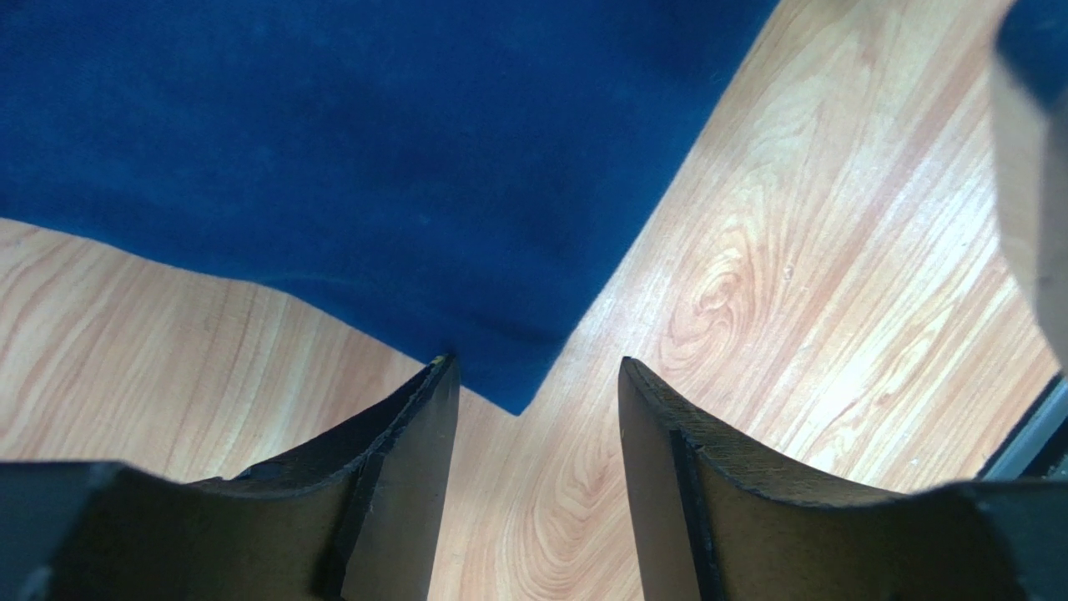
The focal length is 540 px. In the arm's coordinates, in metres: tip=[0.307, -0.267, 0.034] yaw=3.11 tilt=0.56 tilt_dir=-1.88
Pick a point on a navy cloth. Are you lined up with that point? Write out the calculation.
Navy cloth: at (402, 157)
Where the gripper would land: (526, 340)
Gap right in the image ≈ -0.034 m
Gap up in the image ≈ 0.056 m
Image right, in the arm's axes = (cos(yaw), sin(yaw)) = (cos(3.11), sin(3.11)) = (-1.000, 0.032)
Image up, in the arm's axes = (-sin(yaw), cos(yaw)) = (-0.032, -1.000)
Move = gap right × image right + gap up × image up = -0.034 × (-1.000, 0.032) + 0.056 × (-0.032, -1.000) = (0.032, -0.057) m
Target = tip + move = (0.307, -0.267) + (0.032, -0.057) = (0.339, -0.324) m
Distance to move = √(0.032² + (-0.057)²) = 0.065 m
Lined up (within 0.02 m)? 0.065 ≥ 0.02, so no
